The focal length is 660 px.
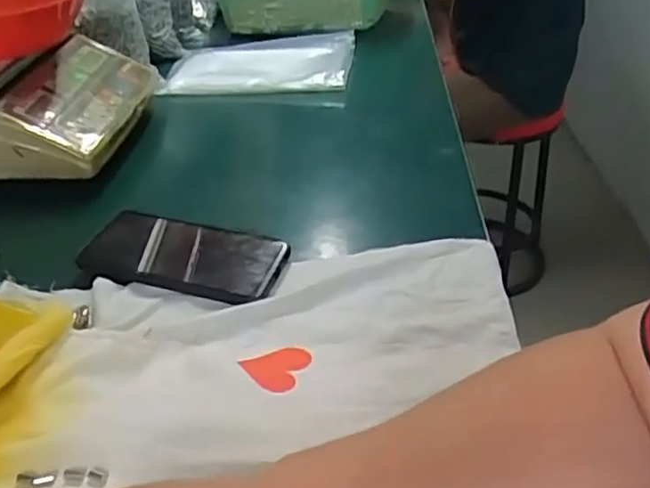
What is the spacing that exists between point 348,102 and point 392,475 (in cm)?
65.4

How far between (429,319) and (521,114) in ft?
3.244

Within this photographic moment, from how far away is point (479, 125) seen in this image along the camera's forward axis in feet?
4.308

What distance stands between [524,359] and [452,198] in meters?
0.324

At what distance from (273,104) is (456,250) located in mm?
408

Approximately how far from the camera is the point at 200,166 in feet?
3.280

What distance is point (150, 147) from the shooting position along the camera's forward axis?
38.37 inches

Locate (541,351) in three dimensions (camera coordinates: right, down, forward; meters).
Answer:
(0.109, 0.054, 0.340)

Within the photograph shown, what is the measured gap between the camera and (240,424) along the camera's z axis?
39.0 cm

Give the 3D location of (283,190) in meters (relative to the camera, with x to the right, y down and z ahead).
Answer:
(-0.065, -0.083, 1.017)

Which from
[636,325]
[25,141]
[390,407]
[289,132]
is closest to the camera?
[636,325]

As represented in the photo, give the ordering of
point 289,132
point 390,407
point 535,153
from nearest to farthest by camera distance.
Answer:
point 390,407 < point 289,132 < point 535,153

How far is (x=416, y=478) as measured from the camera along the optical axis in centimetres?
27.7

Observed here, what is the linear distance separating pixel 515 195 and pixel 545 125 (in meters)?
0.348

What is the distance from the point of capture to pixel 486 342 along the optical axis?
0.446 metres

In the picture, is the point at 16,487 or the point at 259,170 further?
the point at 259,170

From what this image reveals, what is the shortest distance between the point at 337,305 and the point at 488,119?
92.9 centimetres

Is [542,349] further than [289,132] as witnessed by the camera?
No

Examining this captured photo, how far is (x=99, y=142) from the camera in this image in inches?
25.78

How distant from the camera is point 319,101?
33.61 inches

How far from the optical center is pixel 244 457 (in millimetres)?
368

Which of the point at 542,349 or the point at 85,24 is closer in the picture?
the point at 542,349

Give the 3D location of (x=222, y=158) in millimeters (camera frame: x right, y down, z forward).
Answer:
(-154, -127, 974)
